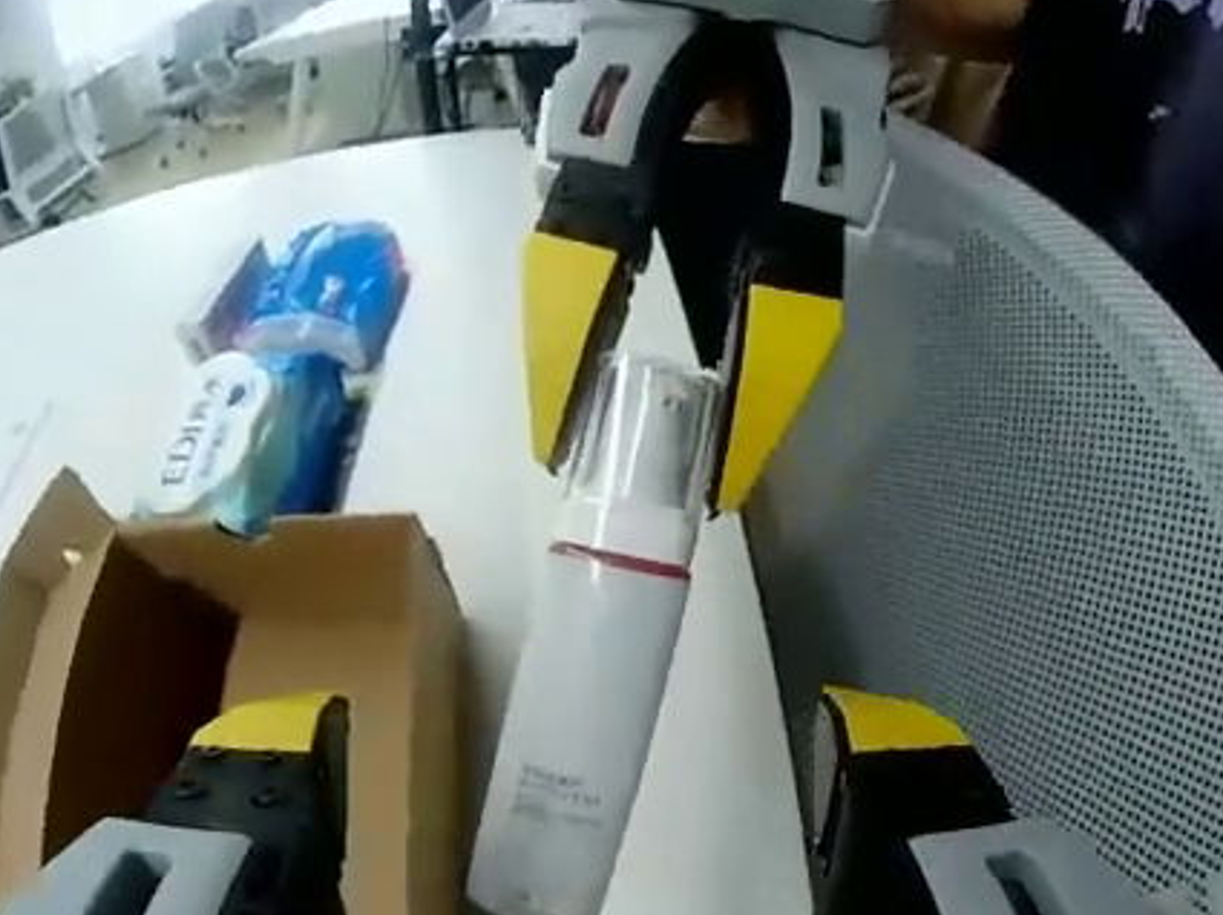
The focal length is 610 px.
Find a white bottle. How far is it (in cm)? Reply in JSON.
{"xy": [588, 723], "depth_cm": 9.8}
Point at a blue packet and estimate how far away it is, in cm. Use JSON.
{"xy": [300, 338], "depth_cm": 35.4}
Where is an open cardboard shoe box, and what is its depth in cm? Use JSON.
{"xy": [199, 694], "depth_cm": 24.6}
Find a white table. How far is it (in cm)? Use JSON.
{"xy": [56, 349], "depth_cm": 45.9}
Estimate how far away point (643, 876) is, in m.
0.205
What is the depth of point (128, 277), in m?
0.535
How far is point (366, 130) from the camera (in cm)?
232.3
